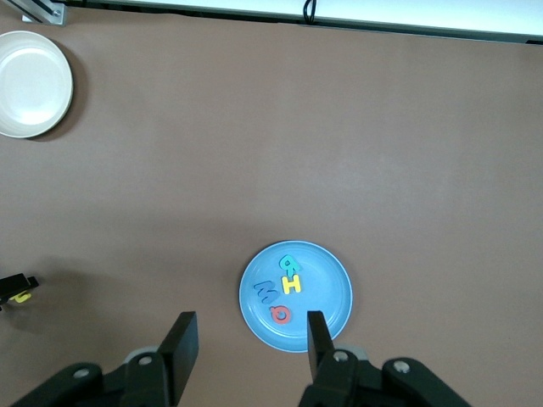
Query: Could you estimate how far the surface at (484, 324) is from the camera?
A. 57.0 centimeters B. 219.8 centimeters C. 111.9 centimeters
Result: A
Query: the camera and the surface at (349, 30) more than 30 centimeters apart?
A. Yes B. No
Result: A
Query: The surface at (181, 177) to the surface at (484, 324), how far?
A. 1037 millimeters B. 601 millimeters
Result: B
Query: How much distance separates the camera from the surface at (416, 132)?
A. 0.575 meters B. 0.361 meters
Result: A
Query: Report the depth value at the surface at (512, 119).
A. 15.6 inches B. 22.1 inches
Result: B
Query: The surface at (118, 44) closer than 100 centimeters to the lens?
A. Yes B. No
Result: A
